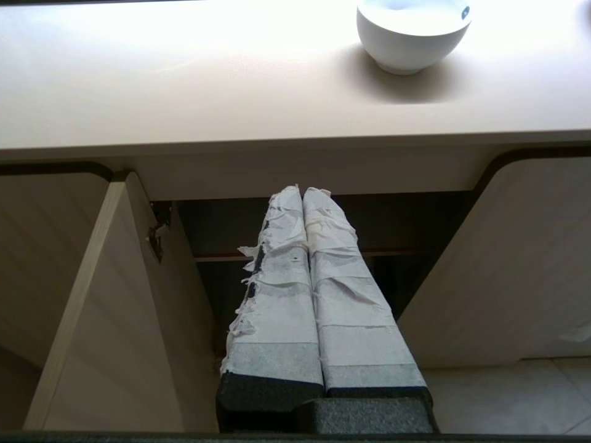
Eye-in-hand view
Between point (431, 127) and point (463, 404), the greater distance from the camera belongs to point (463, 404).
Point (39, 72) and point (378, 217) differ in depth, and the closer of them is point (39, 72).
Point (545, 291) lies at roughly 740 mm from the camera.
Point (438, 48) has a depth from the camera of 397 mm.
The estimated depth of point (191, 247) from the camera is 784 mm.
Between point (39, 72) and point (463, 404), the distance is 1212 mm.
